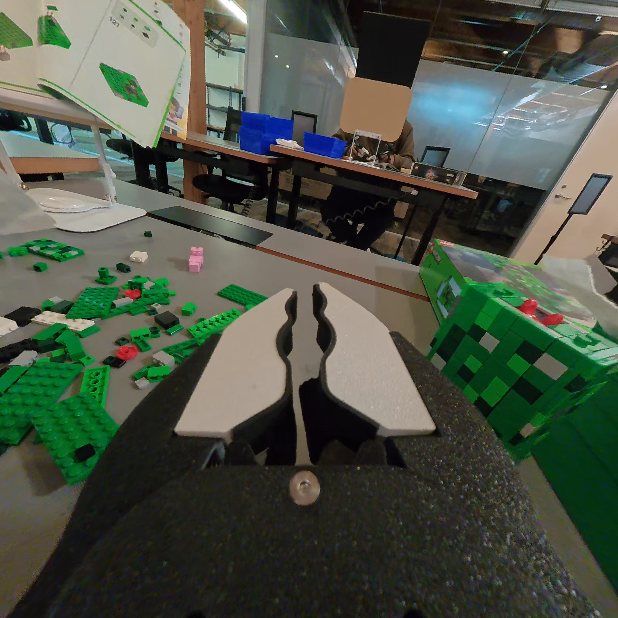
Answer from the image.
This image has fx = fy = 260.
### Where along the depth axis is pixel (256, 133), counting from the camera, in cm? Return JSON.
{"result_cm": 164.9}

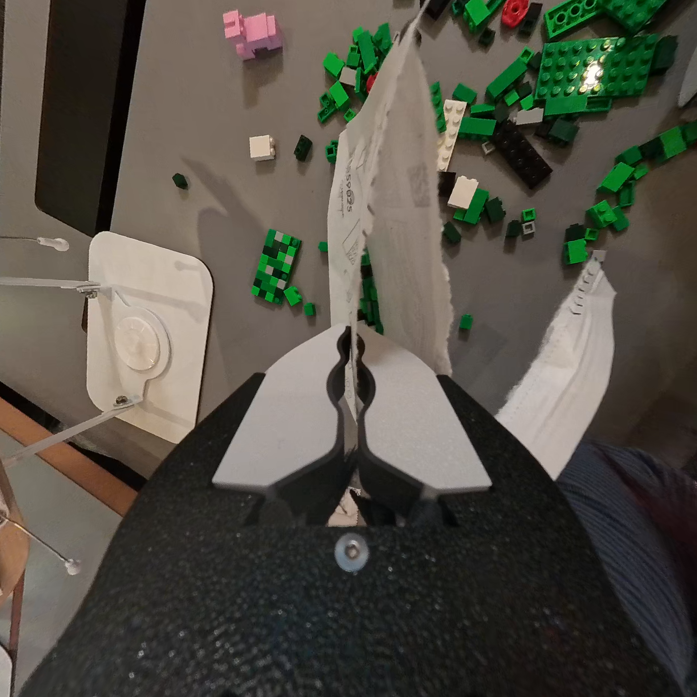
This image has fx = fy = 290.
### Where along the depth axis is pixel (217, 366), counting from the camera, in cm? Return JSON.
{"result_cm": 32.7}

